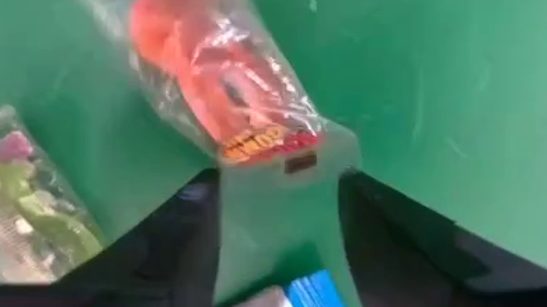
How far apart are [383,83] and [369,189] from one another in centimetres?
3.3

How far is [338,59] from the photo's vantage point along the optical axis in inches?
4.39

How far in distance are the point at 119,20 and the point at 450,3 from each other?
8.0 cm

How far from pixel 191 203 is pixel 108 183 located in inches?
1.56

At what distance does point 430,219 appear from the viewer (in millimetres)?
81

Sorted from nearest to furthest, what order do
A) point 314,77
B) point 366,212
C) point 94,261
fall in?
1. point 94,261
2. point 366,212
3. point 314,77

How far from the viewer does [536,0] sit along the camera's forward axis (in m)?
0.114

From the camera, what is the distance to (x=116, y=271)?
0.061 meters

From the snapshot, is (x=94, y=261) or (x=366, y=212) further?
(x=366, y=212)

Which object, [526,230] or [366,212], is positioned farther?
[526,230]

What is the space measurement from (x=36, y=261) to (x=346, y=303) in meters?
0.081

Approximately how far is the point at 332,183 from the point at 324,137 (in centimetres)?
1.3

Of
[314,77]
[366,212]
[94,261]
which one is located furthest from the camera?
[314,77]

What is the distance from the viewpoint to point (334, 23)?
10.9 cm

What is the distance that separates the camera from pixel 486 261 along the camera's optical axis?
67 mm

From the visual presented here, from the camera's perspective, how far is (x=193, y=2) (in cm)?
9.8

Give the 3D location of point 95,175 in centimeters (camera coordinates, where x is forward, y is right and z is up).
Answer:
(11.2, -4.5, -0.5)

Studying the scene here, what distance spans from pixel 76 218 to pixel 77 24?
4.7cm

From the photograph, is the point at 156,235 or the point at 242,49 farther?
the point at 242,49

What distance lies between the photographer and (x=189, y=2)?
98 mm

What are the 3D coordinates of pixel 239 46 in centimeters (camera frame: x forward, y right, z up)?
(10.0, -0.8, 2.4)

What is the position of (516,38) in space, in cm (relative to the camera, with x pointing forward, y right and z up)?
(11.6, 6.1, 2.9)

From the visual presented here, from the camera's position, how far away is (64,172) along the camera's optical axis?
4.37 inches
